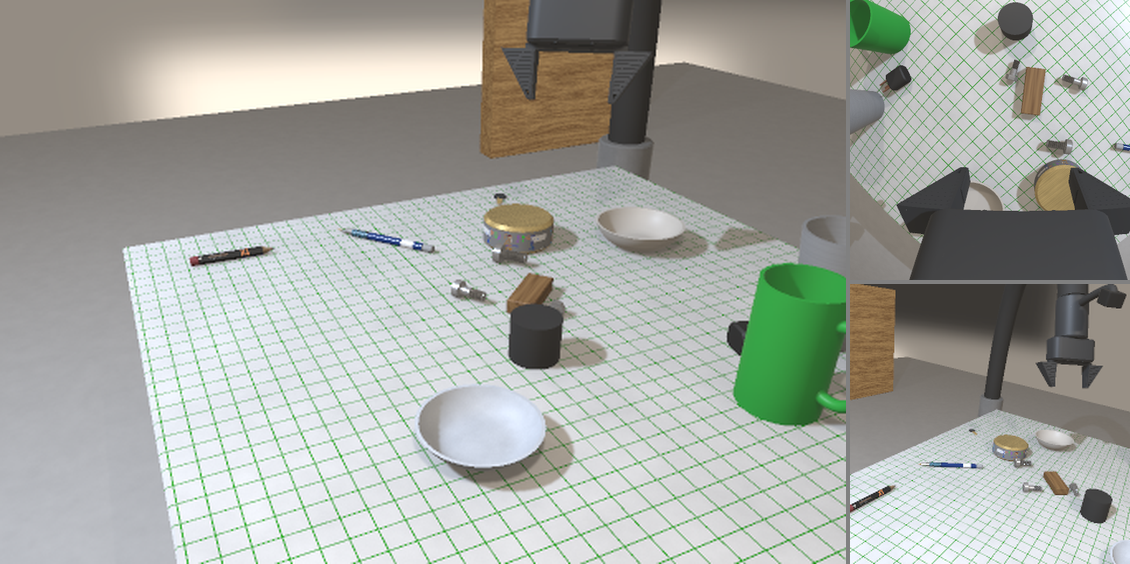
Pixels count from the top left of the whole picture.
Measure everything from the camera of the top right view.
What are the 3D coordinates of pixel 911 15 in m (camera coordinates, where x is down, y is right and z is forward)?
(-0.203, -0.134, 0.336)

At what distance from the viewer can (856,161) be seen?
41.3cm

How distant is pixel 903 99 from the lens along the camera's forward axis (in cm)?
37.1

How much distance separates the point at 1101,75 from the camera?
319mm

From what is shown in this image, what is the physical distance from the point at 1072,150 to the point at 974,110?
0.544ft

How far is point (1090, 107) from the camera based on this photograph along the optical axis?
33.3 cm

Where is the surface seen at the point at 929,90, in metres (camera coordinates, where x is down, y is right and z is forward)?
(-0.078, -0.097, 0.361)

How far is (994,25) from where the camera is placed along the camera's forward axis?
325mm

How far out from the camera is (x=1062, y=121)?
0.34 metres

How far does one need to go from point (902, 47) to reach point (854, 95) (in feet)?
0.37

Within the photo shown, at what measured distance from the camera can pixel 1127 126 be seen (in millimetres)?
330

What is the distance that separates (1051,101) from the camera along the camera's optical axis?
0.34 metres

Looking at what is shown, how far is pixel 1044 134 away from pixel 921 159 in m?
0.21

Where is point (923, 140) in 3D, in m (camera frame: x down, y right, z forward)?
(0.002, -0.111, 0.382)

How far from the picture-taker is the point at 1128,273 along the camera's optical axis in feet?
4.42
